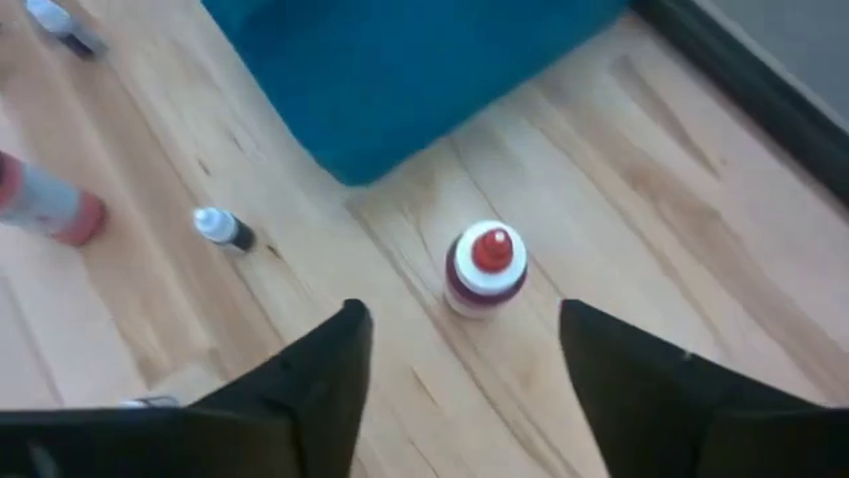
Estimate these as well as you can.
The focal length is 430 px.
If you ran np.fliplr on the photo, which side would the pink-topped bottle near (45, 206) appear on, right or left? right
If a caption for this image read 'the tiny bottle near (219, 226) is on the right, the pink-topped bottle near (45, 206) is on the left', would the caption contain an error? no
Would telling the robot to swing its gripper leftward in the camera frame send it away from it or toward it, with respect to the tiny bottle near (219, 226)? toward it
